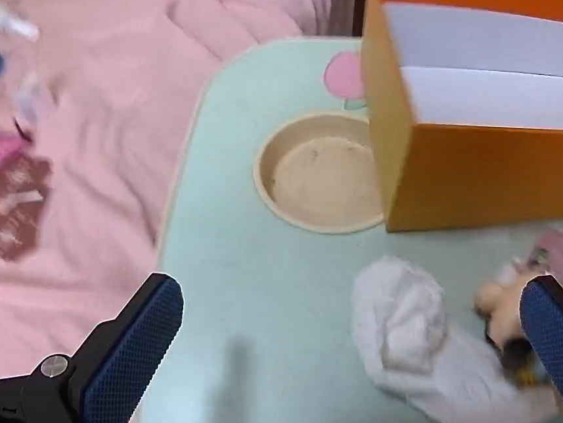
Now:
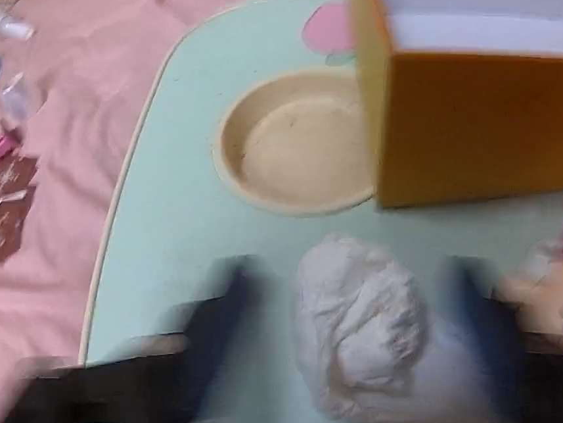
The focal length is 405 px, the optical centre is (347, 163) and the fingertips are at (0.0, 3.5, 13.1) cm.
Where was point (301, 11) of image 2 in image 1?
[321, 57]
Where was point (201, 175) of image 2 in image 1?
[243, 196]
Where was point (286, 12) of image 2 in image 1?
[308, 56]
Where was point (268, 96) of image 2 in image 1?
[296, 132]
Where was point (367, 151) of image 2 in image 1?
[378, 186]
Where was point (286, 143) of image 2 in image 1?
[310, 172]
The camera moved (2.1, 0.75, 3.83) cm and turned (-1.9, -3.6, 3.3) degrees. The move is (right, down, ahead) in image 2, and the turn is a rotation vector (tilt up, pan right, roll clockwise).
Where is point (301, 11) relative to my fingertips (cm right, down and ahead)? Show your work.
Same point in image 1: (321, 57)
Lens distortion: small
With the camera's turn undone = (321, 57) rotated by (1.9, 3.6, -3.3) degrees = (340, 44)
Disparity in x = 340 - 301 = 39 px
Pixels from centre = 340 - 347 = -7 px
Depth = (focal length × move right - pixels from centre × move ahead) / disparity = (405 × 2.1 - (-7) × 3.83) / 39 = (850.5 - (-26.81)) / 39 = 877.31 / 39 = 22.5 cm
Right of the camera ≈ -2.7 cm
Down from the camera ≈ -8.9 cm
From the fingertips = (right, down, depth) - fingertips = (-2.7, -8.9, 22.5) - (0.0, 3.5, 13.1) = (-2.7, -12.4, 9.4) cm
Would the fingertips close on that exact spot? no
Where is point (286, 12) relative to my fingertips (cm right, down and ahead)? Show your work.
Same point in image 1: (308, 56)
Lens distortion: small
With the camera's turn undone = (308, 56) rotated by (1.9, 3.6, -3.3) degrees = (327, 44)
Disparity in x = 327 - 286 = 41 px
Pixels from centre = 327 - 347 = -20 px
Depth = (focal length × move right - pixels from centre × move ahead) / disparity = (405 × 2.1 - (-20) × 3.83) / 41 = (850.5 - (-76.6)) / 41 = 927.1 / 41 = 22.6 cm
Right of the camera ≈ -3.7 cm
Down from the camera ≈ -8.9 cm
From the fingertips = (right, down, depth) - fingertips = (-3.7, -8.9, 22.6) - (0.0, 3.5, 13.1) = (-3.7, -12.4, 9.5) cm
Would the fingertips close on that exact spot? no
